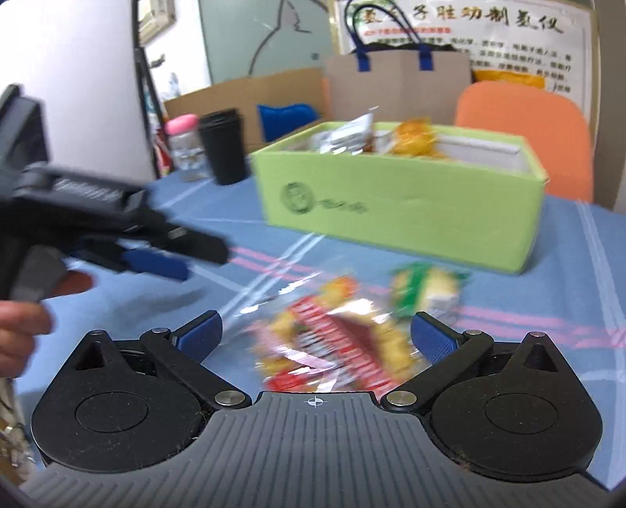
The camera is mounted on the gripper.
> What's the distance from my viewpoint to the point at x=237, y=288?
about 26.5 cm
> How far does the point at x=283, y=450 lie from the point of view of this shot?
about 4.2 cm
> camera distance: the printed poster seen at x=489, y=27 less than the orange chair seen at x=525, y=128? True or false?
false
